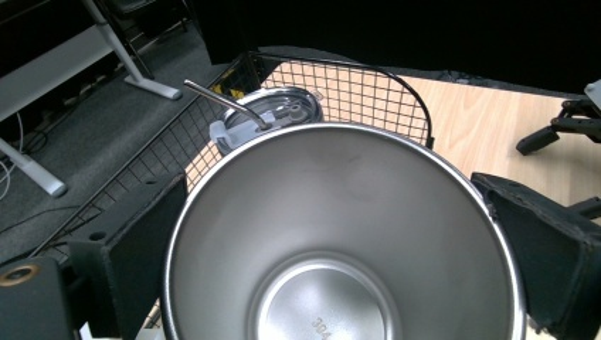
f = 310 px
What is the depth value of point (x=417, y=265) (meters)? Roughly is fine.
about 0.10 meters
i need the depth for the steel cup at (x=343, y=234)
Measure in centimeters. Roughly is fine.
about 11 centimeters
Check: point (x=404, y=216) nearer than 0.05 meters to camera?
nope
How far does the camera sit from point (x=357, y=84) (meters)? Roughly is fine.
about 0.53 meters
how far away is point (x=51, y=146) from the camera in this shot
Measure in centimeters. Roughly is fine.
about 159 centimeters
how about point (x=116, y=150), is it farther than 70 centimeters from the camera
yep
